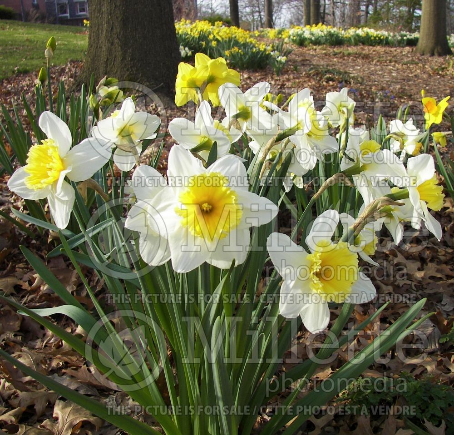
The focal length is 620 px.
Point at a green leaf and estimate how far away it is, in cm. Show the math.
Location: (40, 223)
Opposite edges: (11, 210), (73, 235)
Apparent span = √((73 - 11)² + (235 - 210)²) = 67 px
Actual span ≈ 6.4 cm
Depth = focal length · actual span / apparent span = 620 · 6.4 / 67 = 59.2 cm
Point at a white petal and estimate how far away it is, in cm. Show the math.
Location: (61, 205)
Opposite edges: (58, 227), (65, 181)
Apparent span = √((65 - 58)² + (227 - 181)²) = 47 px
Actual span ≈ 3.6 cm
Depth = focal length · actual span / apparent span = 620 · 3.6 / 47 = 47.5 cm
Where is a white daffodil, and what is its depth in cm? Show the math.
Location: (207, 211)
Opposite edges: (177, 145), (227, 267)
Apparent span = √((227 - 177)² + (267 - 145)²) = 132 px
Actual span ≈ 9.4 cm
Depth = focal length · actual span / apparent span = 620 · 9.4 / 132 = 44.2 cm
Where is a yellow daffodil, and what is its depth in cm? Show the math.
Location: (317, 273)
Opposite edges: (315, 219), (327, 325)
Apparent span = √((327 - 315)² + (325 - 219)²) = 107 px
Actual span ≈ 8.0 cm
Depth = focal length · actual span / apparent span = 620 · 8.0 / 107 = 46.4 cm
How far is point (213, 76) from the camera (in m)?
0.617
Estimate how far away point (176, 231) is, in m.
0.435
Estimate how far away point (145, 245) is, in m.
0.450
